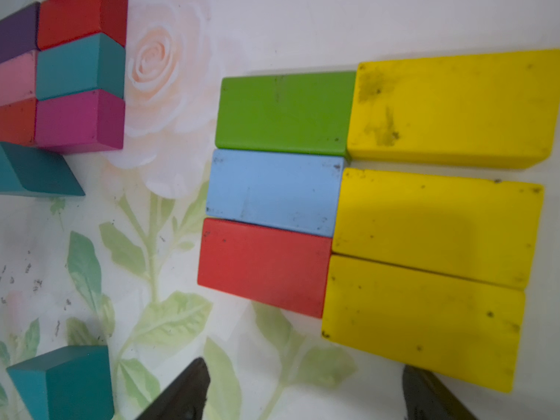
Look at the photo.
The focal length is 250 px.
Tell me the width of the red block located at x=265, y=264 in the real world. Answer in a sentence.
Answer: The red block located at x=265, y=264 has a width of 2.9 centimeters.
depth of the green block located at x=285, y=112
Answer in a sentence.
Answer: Along the camera's viewing axis, the green block located at x=285, y=112 is 10.3 centimeters out.
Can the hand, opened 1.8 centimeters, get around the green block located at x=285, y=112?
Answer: nope
